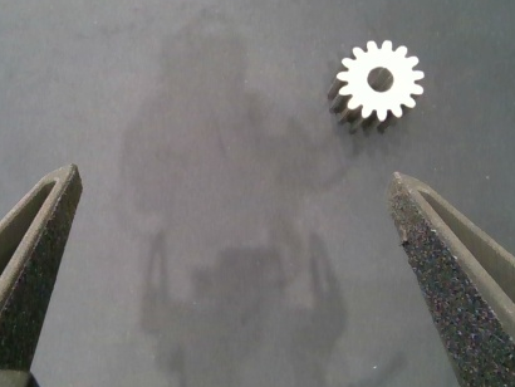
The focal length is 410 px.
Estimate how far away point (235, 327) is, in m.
0.267
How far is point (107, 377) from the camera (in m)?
0.272
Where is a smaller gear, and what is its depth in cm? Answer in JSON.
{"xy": [373, 88], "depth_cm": 26.4}
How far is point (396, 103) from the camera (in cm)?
24.2
